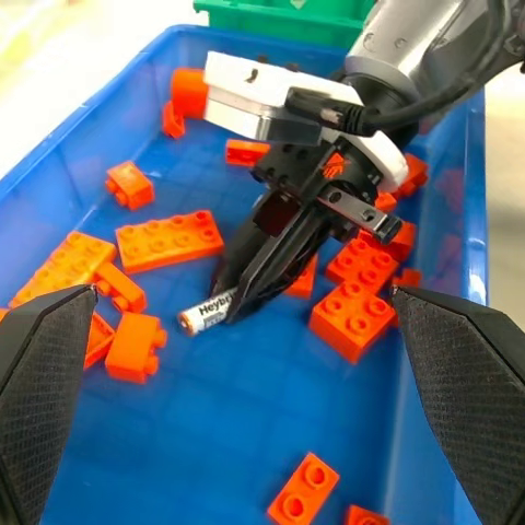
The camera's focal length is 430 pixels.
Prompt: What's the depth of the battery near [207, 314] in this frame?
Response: Roughly 22.0 cm from the viewpoint.

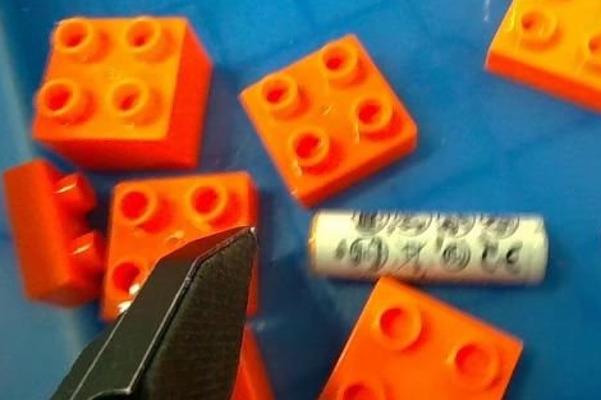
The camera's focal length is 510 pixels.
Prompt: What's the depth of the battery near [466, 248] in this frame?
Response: Roughly 10.6 cm from the viewpoint.

